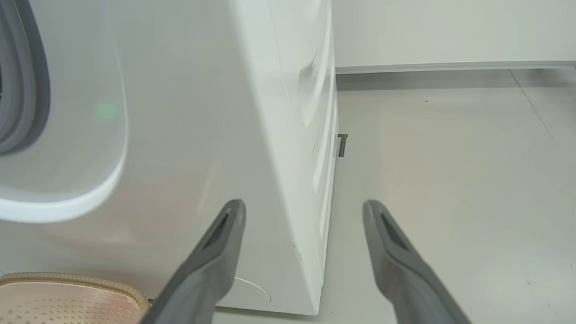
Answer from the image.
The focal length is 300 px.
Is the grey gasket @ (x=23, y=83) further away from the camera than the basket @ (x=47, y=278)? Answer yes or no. no
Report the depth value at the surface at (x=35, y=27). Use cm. 19.8cm
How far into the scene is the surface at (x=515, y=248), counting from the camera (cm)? 46.2cm
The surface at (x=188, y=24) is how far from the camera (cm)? 16.2cm
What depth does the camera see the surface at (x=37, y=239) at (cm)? 35.5cm
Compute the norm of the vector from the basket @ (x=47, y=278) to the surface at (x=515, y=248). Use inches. 26.9in
